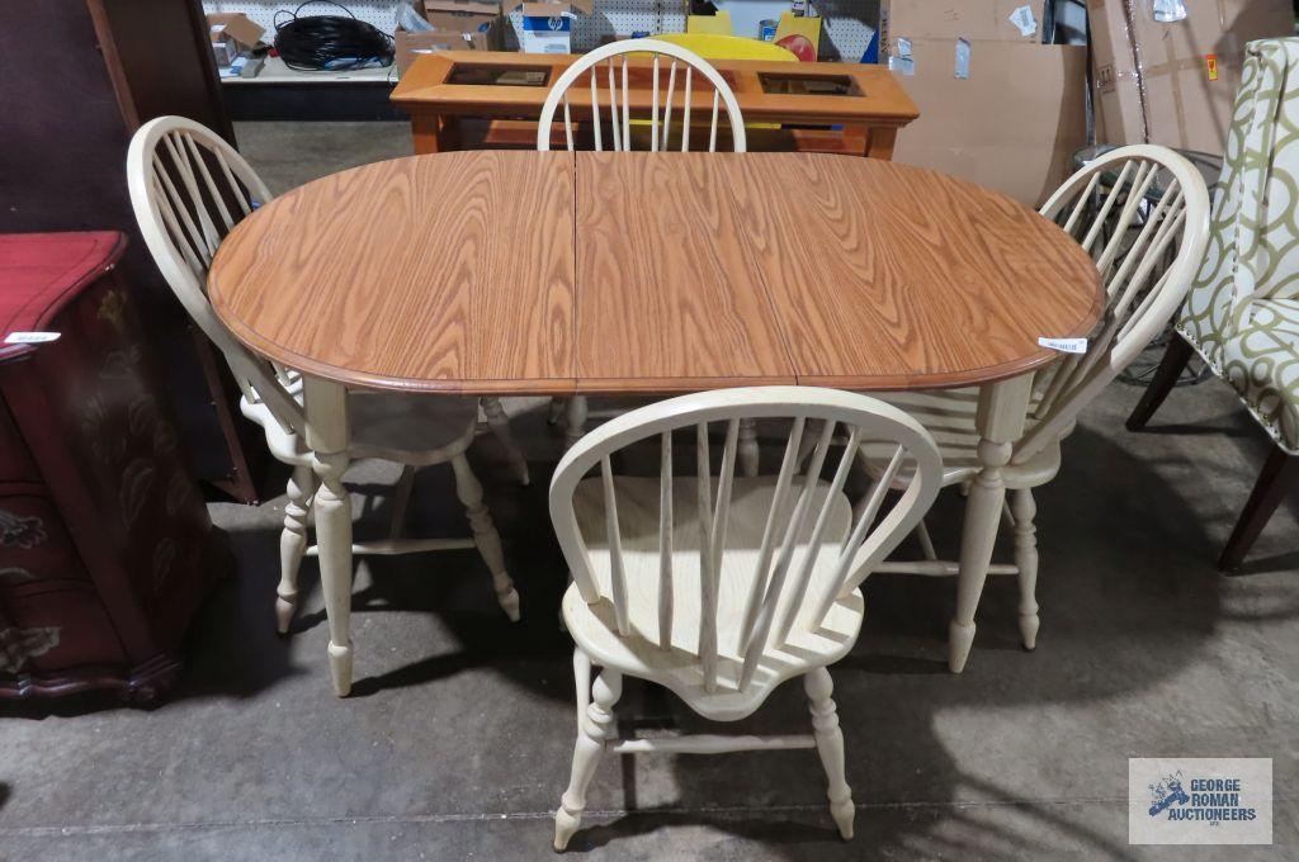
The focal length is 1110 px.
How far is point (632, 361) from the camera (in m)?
1.519
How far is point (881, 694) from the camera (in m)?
1.975
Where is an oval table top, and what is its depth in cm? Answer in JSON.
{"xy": [651, 274], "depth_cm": 172.0}
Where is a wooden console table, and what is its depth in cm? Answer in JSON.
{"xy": [757, 86], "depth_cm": 263.5}
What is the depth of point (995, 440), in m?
1.696
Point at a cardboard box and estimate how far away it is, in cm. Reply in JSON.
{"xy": [996, 114], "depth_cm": 350.3}
